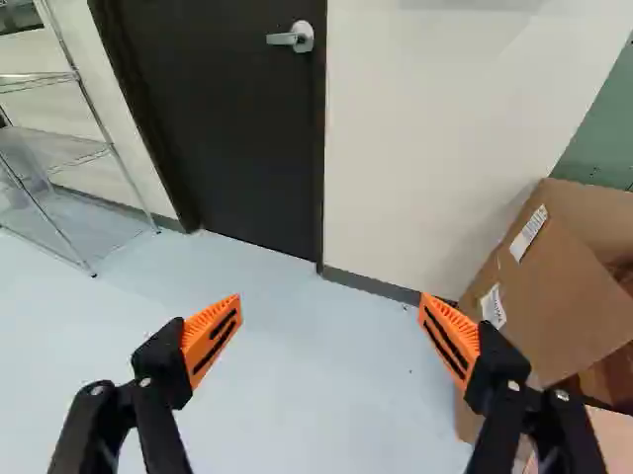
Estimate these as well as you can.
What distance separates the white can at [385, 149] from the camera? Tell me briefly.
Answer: I can't spot any white can.
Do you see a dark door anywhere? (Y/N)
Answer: Y
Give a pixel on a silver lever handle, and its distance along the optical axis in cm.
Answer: [294, 37], 65.3 cm
